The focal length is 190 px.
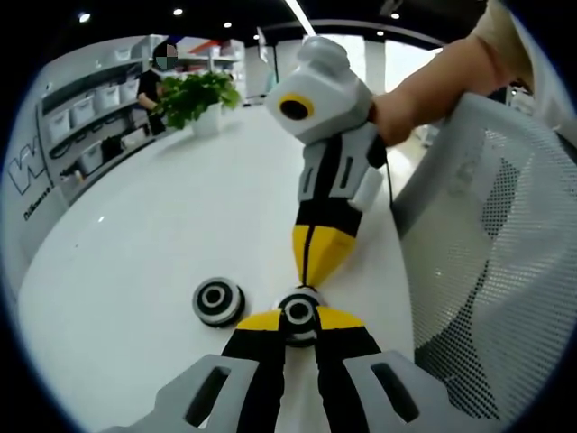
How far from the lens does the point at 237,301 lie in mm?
132

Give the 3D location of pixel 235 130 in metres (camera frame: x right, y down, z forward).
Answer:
(-0.235, -0.359, 0.668)

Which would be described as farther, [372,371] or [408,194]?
[408,194]

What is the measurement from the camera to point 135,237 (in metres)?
0.218

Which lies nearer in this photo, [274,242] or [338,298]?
[338,298]

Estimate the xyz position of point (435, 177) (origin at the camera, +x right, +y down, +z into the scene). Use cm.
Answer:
(18.5, -5.9, 20.0)

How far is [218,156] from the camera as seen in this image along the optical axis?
1.427 feet

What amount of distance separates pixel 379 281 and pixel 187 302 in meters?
0.177

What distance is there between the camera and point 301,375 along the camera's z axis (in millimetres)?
101

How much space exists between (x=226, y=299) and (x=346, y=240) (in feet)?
0.330

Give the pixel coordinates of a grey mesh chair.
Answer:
[487, 253]

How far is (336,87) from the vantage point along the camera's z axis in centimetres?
10.3

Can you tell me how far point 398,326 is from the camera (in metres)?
0.121

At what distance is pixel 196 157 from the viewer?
0.461 m

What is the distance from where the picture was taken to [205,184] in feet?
1.053

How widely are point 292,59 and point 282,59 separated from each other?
258mm

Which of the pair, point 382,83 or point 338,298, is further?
point 382,83

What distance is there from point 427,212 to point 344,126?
17.0 centimetres
